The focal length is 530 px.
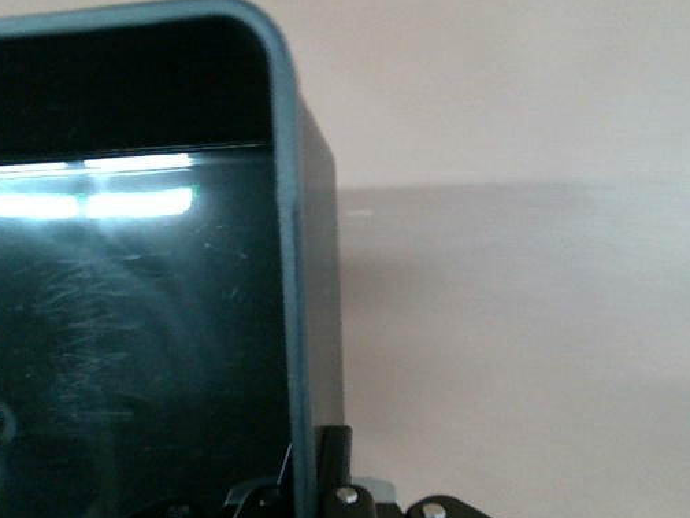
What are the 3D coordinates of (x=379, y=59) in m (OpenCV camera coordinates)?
(0.020, -0.113, 0.301)

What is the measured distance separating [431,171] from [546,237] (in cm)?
7.3

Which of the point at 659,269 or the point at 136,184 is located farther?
the point at 659,269

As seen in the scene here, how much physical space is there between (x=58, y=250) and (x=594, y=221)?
0.261 meters

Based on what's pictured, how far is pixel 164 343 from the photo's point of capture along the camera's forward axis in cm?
21.3

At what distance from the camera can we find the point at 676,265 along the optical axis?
277 millimetres

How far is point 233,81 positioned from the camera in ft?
0.439

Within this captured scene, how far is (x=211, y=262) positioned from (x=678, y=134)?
9.76 inches

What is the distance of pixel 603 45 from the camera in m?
0.281

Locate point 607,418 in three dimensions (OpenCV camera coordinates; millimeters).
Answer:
(144, 88, 285)

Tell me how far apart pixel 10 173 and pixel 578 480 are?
1.039 ft

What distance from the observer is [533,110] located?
0.288 metres

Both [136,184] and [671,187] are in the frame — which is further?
[671,187]

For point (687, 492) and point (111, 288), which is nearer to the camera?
point (111, 288)

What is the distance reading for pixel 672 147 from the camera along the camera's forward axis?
27.6 cm

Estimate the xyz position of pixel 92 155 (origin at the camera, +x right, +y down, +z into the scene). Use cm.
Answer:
(-9.8, -4.0, 20.8)

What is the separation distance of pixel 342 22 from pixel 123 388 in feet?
0.742

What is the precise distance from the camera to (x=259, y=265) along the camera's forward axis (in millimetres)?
206

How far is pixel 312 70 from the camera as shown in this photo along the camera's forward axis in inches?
12.11

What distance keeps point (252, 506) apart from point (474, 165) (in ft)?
0.748

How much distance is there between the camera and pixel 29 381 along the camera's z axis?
8.75 inches
